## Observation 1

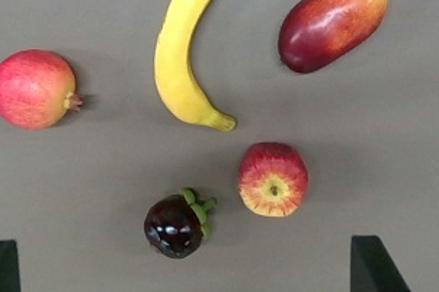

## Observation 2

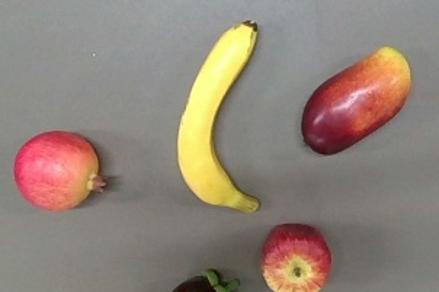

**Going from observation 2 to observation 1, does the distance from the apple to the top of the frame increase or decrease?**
Decrease

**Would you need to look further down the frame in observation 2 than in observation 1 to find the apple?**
Yes

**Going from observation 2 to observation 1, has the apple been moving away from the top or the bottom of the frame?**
The bottom

